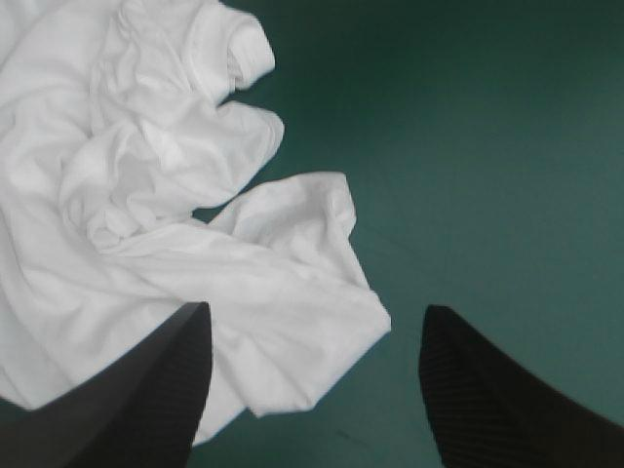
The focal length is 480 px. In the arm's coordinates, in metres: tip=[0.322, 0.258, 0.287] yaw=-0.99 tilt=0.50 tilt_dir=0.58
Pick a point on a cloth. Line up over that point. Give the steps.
Cloth: pixel (122, 138)
Spot straight below the gripper: (310, 302)
Offset right in the image ≈ -0.118 m
Offset up in the image ≈ 0.098 m
Image right, in the arm's axes = (cos(yaw), sin(yaw)) = (cos(-0.99), sin(-0.99)) = (0.549, -0.836)
Image up, in the arm's axes = (-sin(yaw), cos(yaw)) = (0.836, 0.549)
Move = offset right · image right + offset up · image up = -0.118 · (0.549, -0.836) + 0.098 · (0.836, 0.549) = (0.017, 0.152) m
Target = tip + move = (0.322, 0.258) + (0.017, 0.152) = (0.339, 0.410) m
Distance to move = √(0.017² + 0.152²) = 0.153 m
Already lined up (within 0.02 m)? 0.153 ≥ 0.02, so no
